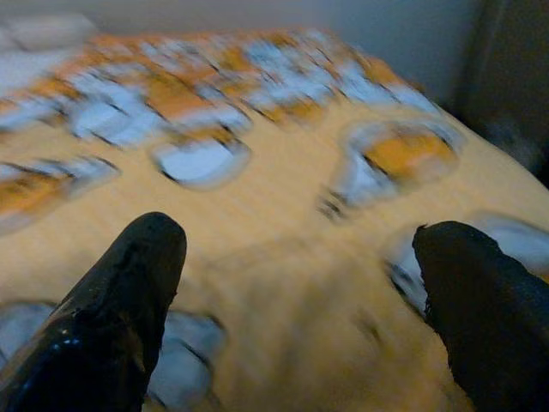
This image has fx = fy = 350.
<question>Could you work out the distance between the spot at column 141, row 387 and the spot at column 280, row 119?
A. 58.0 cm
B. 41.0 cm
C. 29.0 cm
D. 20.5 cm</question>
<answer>A</answer>
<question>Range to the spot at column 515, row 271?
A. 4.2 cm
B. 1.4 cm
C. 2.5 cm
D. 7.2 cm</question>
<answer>D</answer>
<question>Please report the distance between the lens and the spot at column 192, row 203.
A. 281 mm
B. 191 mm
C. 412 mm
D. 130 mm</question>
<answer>C</answer>
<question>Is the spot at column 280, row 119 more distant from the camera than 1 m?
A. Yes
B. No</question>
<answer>B</answer>
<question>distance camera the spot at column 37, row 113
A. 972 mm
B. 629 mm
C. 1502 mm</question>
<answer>B</answer>
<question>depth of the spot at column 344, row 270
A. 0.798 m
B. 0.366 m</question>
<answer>B</answer>
